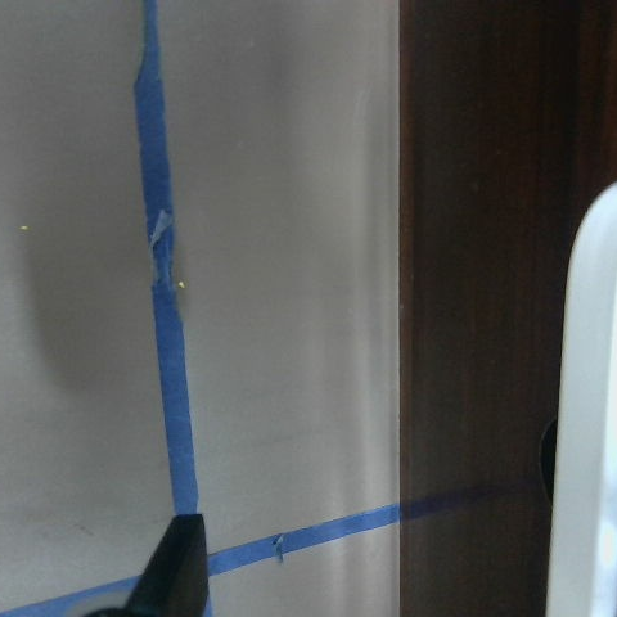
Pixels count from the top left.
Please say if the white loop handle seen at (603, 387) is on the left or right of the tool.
Going by the photo, right.
